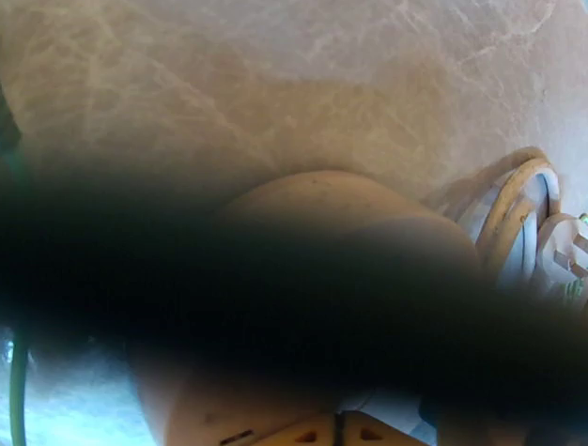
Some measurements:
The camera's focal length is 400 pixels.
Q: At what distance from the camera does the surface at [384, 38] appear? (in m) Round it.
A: 0.09 metres, roughly.
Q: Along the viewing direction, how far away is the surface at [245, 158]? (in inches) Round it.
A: 3 inches or so.
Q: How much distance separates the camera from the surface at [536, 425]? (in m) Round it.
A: 0.07 metres.
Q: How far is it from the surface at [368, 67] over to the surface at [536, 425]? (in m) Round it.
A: About 0.09 metres.
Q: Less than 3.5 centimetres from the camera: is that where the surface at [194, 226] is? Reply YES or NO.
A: NO
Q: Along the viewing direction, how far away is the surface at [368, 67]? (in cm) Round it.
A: It's 9 centimetres away.
